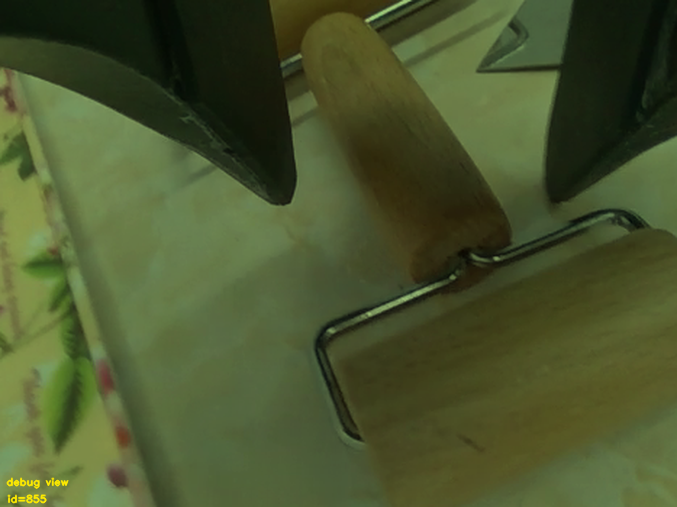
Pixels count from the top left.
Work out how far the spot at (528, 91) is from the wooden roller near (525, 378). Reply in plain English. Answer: 0.100 metres
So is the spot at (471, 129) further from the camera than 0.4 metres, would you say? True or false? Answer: False.
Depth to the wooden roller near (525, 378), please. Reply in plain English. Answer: About 0.093 metres from the camera.
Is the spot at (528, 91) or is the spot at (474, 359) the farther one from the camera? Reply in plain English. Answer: Looks like the spot at (528, 91).
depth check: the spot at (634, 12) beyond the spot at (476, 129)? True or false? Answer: False.
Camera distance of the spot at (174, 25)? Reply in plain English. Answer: Around 0.078 metres.
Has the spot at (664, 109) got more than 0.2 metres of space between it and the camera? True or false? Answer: False.
